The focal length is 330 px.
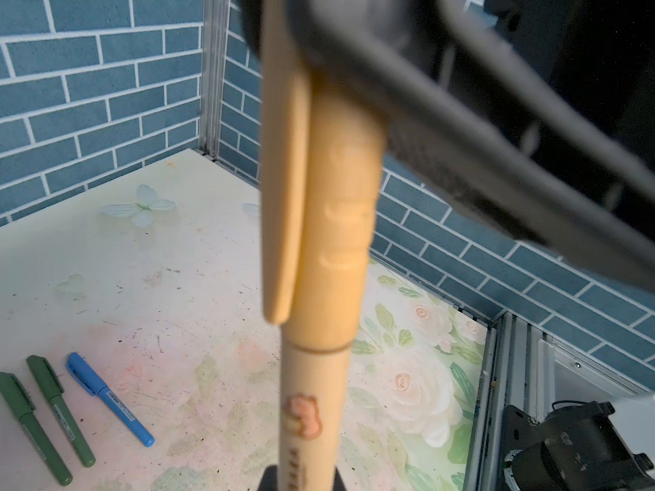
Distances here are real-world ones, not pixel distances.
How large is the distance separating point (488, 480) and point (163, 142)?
0.762 metres

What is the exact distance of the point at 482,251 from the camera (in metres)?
0.648

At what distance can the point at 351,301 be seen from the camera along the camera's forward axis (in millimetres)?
51

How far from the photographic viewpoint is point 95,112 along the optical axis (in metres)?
0.520

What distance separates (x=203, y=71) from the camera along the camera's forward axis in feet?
2.279

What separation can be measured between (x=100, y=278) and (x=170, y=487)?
281mm

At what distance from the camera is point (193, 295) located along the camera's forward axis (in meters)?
0.469

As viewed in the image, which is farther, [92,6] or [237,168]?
[237,168]

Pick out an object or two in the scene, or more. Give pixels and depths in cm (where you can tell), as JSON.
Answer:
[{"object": "blue capped pen", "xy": [110, 398], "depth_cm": 33.0}, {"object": "golden-brown pen", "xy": [311, 424]}, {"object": "amber pen cap", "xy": [332, 228]}]

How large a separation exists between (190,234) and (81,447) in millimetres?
331

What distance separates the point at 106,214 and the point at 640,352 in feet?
3.051

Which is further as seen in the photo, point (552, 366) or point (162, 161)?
point (162, 161)

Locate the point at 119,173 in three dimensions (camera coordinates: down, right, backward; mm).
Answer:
(-124, -391, -606)

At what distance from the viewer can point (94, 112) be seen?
518 millimetres

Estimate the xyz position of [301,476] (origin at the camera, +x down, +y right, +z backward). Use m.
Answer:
(0.040, -0.005, -0.058)

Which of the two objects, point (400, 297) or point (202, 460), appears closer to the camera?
point (202, 460)

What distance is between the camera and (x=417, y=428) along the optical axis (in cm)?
43.7

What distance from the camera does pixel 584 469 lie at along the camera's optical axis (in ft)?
1.076
